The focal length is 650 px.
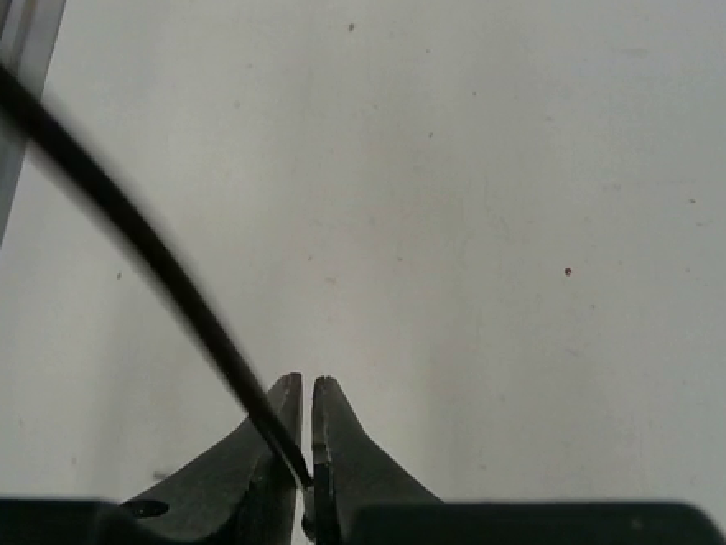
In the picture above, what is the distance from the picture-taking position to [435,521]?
3.3 cm

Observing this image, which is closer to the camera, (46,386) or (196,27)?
(46,386)

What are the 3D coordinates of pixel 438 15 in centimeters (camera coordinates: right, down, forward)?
(5.5, -18.7, 48.8)

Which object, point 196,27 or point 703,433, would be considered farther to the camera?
point 196,27

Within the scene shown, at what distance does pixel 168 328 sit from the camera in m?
0.37

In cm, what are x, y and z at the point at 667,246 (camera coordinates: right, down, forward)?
(19.3, -1.6, 41.8)

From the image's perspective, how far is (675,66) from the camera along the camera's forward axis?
481mm

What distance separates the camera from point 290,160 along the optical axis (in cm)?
42.6

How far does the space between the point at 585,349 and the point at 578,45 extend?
233 mm

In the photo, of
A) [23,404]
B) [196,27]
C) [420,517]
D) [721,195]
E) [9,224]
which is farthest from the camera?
[196,27]

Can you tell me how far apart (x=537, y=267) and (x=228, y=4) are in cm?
29.2

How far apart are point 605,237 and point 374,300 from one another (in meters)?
0.15

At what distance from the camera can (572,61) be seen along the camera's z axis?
47.6 cm

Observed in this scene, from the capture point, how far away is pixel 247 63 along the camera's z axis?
45.8cm

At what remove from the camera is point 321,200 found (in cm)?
41.5

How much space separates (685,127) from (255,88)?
296 mm

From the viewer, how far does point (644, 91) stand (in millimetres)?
469
